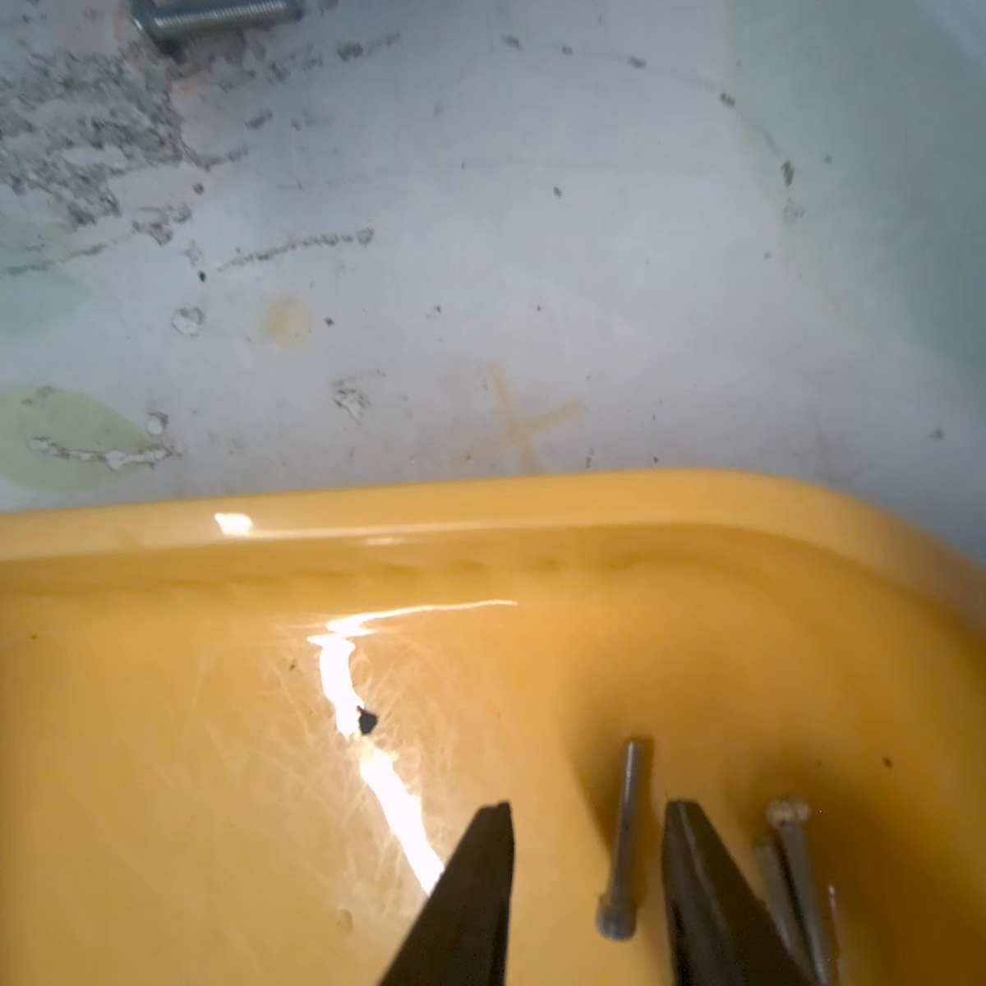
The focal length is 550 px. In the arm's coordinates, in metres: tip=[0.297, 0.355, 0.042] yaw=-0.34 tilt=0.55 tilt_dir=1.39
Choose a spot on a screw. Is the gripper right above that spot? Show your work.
Screw: pixel (617, 909)
Going straight down, the gripper lands at: (589, 769)
Error right in the image ≈ 0.006 m
Error up in the image ≈ -0.026 m
Image right, in the arm's axes = (cos(yaw), sin(yaw)) = (cos(-0.34), sin(-0.34)) = (0.943, -0.333)
Image up, in the arm's axes = (-sin(yaw), cos(yaw)) = (0.333, 0.943)
Move = error right * image right + error up * image up = 0.006 * (0.943, -0.333) + (-0.026) * (0.333, 0.943) = (-0.003, -0.027) m
Target = tip + move = (0.297, 0.355) + (-0.003, -0.027) = (0.294, 0.328) m
Length of the move = sqrt((-0.003)^2 + (-0.027)^2) = 0.027 m
Lined up (within 0.02 m)? 0.027 >= 0.02, so no
